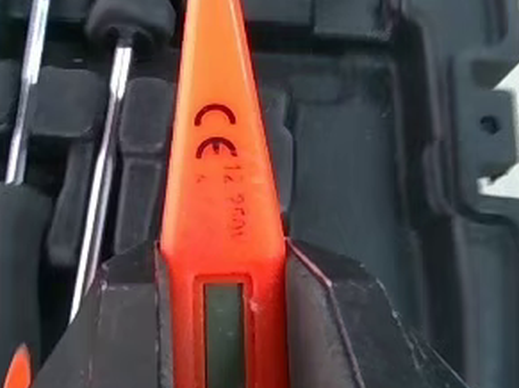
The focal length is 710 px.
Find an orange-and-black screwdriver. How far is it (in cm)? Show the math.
Location: (223, 239)
Opposite edges: (161, 240), (282, 237)
Size in the image = sqrt((282 - 161)^2 + (240 - 237)^2) = 121 px
Physical size ≈ 1.6 cm
Distance = focal length * physical size / size in the image = 710 * 1.6 / 121 = 9.4 cm
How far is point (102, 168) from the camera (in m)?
0.169
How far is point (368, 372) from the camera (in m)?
0.065
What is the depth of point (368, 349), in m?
0.068
